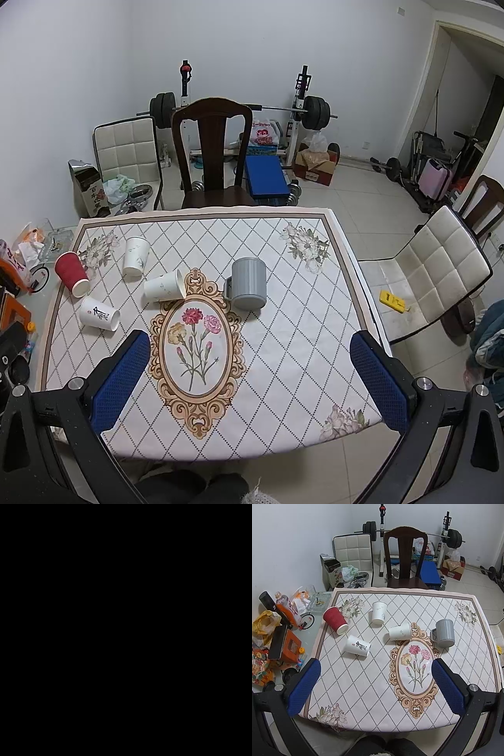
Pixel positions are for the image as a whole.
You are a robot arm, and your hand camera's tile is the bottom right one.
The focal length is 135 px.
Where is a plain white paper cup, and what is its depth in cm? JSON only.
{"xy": [378, 612], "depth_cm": 58.8}
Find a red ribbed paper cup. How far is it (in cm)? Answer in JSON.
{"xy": [336, 620], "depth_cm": 56.4}
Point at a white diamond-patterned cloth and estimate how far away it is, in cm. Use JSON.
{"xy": [365, 686], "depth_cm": 45.7}
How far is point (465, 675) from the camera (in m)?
0.437
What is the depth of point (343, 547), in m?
1.240
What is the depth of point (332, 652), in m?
0.544
